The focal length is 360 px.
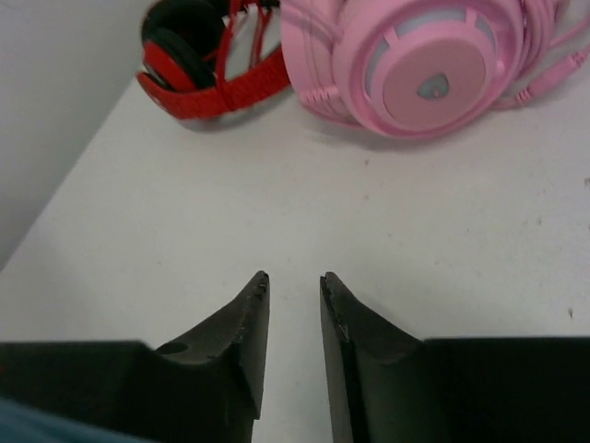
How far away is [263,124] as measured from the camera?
0.344 metres

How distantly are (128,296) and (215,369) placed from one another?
326mm

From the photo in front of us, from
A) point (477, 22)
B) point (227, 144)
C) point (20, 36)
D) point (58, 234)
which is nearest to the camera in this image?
point (477, 22)

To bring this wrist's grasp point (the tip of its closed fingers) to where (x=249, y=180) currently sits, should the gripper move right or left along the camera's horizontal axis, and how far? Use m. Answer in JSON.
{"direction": "left", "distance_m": 0.042}

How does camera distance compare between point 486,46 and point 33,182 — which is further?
point 33,182

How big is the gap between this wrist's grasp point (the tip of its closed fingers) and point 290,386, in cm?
11.3

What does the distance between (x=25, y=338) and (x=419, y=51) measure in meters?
0.477

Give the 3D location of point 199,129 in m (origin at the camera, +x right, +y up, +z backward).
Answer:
(-0.108, 0.102, -0.392)

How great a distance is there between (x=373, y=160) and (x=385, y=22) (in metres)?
0.105

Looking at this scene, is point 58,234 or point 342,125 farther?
point 58,234

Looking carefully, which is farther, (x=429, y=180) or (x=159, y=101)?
(x=159, y=101)

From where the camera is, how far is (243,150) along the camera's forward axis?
34.2 centimetres

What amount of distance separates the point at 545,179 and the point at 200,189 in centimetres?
27.7

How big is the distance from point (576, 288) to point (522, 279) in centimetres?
2.3

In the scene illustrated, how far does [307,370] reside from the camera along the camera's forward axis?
22.8 cm

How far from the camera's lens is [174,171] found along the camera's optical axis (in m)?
0.383

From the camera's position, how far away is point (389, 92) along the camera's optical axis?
19.8 centimetres

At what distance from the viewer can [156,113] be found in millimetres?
454

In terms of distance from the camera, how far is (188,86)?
0.330 metres

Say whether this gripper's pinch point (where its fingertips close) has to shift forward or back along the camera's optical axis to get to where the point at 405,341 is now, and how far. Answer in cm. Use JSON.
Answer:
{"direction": "back", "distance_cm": 7.0}

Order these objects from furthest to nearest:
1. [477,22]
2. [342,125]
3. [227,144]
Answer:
[227,144], [342,125], [477,22]

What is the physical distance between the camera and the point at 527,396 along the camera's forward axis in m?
0.031

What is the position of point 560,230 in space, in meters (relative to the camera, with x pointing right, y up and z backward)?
(0.139, -0.003, -0.191)

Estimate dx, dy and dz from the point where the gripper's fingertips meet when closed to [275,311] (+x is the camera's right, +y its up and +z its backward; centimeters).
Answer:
(-1.5, -3.8, -10.8)

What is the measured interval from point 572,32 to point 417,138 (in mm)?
98

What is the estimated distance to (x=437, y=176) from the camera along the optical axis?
0.236 meters

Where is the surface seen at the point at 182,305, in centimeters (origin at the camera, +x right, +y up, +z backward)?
(-9.7, -6.7, -30.2)
